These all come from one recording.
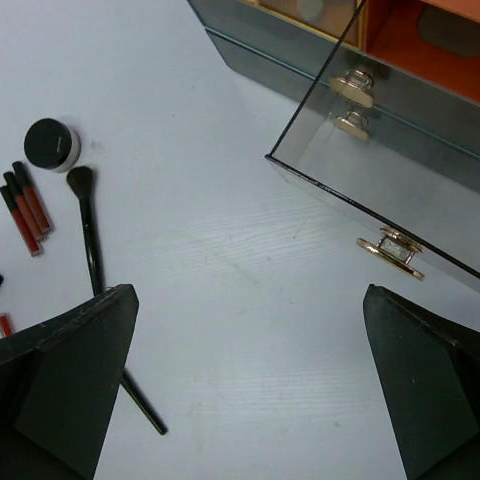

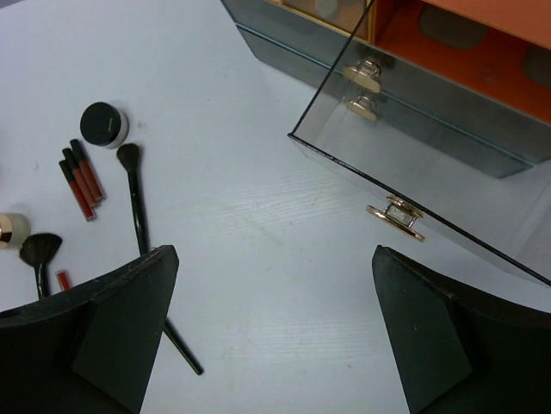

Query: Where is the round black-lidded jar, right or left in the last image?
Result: Left.
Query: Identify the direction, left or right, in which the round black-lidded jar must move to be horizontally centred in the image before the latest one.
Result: Right.
